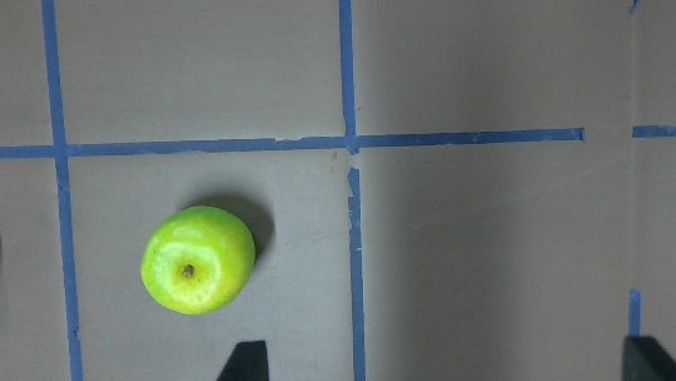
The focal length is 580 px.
<question>The green apple seen at x=199, y=253 is how far from the camera?</question>
<answer>About 16.7 inches.</answer>
<question>I'd like to know the width of the green apple seen at x=199, y=253.</question>
<answer>It measures about 3.0 inches.</answer>
